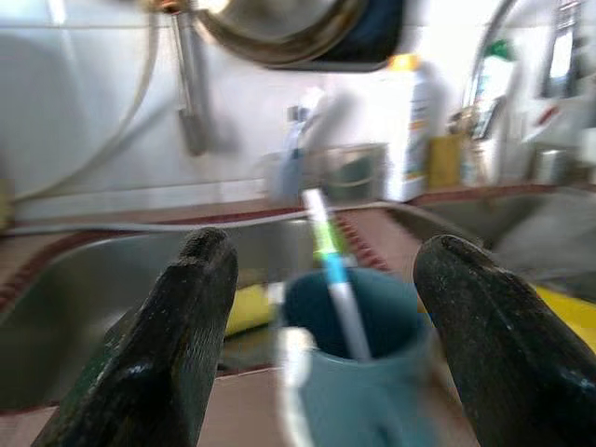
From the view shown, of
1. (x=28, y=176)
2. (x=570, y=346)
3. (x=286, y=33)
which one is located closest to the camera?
(x=570, y=346)

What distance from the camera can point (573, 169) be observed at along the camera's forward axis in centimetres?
70.3

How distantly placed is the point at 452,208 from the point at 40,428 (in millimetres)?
627

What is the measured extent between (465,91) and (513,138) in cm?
12.2

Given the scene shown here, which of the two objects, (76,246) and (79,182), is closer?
(76,246)

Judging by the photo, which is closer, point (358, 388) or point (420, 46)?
point (358, 388)

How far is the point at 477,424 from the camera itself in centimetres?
7.4

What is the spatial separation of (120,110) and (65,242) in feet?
0.692

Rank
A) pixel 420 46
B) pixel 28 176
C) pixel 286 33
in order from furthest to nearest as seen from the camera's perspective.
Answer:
pixel 420 46, pixel 28 176, pixel 286 33

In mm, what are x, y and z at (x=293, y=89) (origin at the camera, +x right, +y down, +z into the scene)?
(-8, -217, 617)

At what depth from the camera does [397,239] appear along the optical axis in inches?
19.55

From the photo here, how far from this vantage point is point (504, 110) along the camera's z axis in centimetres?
63.4

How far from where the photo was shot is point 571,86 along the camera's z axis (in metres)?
0.496

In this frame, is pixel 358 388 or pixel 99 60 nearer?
pixel 358 388

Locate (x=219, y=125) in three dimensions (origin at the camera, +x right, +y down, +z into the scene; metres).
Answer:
(-0.129, -0.157, 0.609)

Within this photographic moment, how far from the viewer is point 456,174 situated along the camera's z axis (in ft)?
2.316

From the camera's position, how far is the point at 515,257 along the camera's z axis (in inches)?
24.44

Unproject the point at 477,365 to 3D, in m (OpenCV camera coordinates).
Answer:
(0.035, 0.028, 0.073)

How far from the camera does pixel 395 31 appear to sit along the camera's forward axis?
577 mm

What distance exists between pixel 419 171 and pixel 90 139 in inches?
20.67

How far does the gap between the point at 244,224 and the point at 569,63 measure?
496 mm

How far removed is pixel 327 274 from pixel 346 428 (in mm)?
87

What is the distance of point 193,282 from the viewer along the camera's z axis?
0.073 metres
